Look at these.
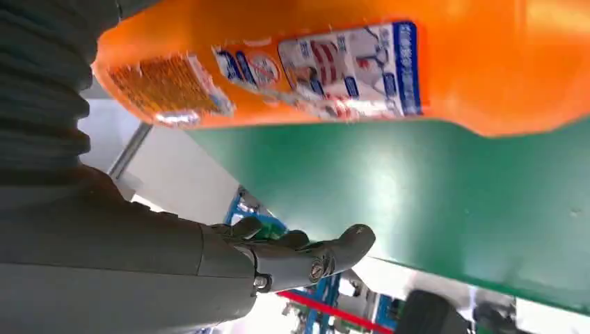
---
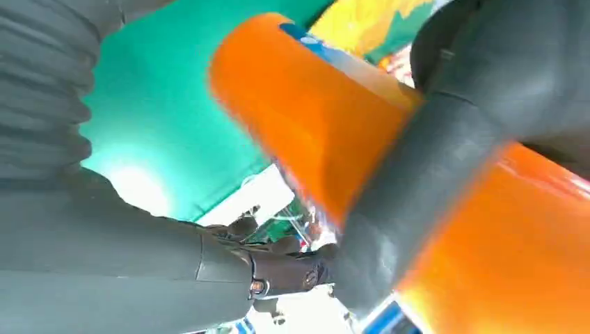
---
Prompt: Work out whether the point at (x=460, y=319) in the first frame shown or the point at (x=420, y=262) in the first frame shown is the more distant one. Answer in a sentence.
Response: It's the point at (x=460, y=319) in the first frame shown.

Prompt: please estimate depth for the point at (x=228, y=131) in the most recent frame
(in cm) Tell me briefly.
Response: Somewhere near 58.5 centimetres.

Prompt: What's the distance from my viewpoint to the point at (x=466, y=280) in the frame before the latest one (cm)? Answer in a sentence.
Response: That's 52.5 centimetres.

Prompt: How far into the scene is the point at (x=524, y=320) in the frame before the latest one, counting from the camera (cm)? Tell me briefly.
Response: About 51.1 centimetres from the camera.

